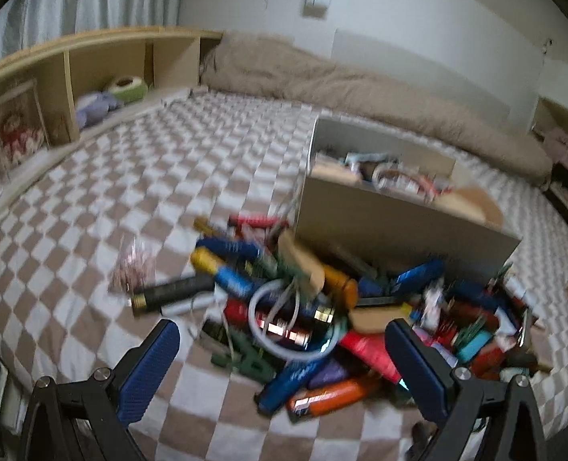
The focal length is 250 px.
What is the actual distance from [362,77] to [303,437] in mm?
1246

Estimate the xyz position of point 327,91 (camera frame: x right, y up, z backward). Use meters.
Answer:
(0.183, 0.595, -0.922)

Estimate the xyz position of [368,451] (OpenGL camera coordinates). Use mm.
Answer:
(71, -176, -130)

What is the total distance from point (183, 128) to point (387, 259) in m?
0.574

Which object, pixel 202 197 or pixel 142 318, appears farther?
pixel 202 197

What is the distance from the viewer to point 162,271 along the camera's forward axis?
23.7 cm

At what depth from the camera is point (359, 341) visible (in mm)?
185

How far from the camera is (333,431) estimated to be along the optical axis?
0.145 metres

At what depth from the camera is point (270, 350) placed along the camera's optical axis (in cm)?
17.2

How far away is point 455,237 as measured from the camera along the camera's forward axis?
23.6 centimetres

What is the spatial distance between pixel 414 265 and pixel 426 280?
26 millimetres

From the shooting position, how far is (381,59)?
1.001 m

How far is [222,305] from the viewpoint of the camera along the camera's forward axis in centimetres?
22.3

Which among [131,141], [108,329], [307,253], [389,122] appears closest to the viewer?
[108,329]

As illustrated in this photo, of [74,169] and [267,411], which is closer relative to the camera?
[267,411]

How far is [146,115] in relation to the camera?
62.3 cm

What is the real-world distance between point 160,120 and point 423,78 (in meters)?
1.294

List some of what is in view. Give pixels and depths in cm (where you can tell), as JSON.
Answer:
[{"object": "white cable ring", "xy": [295, 317]}, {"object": "orange lighter", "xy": [335, 395], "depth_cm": 16.2}, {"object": "beige cardboard box", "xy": [403, 225], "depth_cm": 24.1}, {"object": "rolled brown duvet", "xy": [363, 93], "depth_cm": 92.0}]
